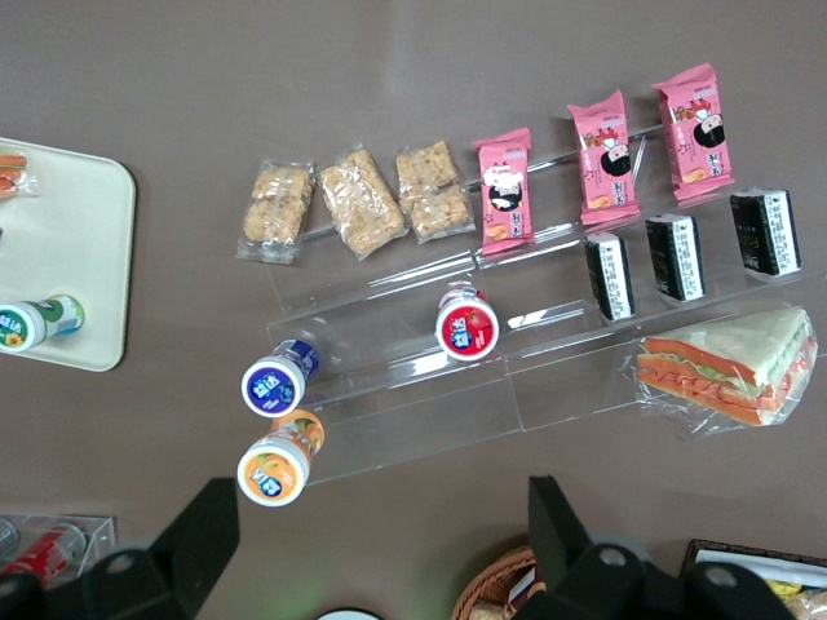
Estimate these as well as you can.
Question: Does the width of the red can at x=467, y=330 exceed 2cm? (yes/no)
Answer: yes

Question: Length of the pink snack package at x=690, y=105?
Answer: Somewhere around 12.0cm.

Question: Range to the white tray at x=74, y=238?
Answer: 60.5cm from the camera.

